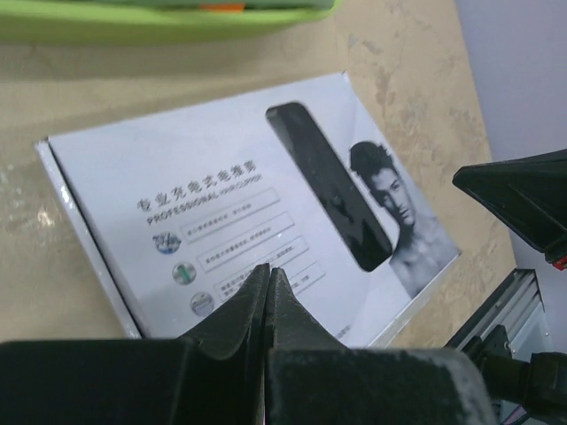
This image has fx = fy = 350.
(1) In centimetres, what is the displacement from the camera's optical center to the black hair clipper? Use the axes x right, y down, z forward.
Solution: (3.2, -3.1, 28.2)
